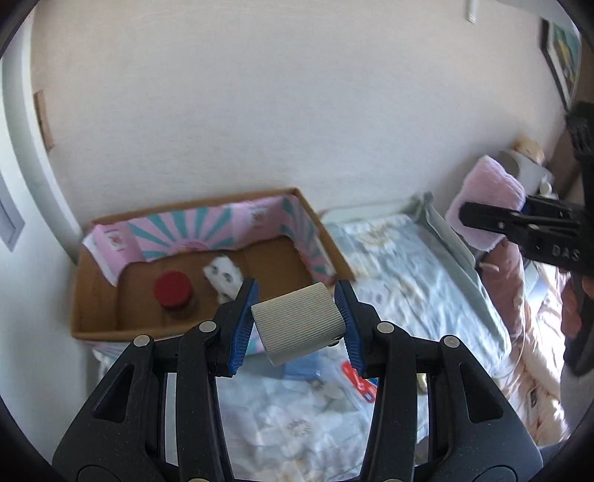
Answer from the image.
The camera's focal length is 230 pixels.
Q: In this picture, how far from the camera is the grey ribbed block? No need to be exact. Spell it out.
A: Nine centimetres
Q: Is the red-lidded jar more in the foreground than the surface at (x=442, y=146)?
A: Yes
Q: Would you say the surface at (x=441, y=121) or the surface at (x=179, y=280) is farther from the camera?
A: The surface at (x=441, y=121)
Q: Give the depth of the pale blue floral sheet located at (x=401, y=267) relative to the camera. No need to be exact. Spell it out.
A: Thirty-nine centimetres
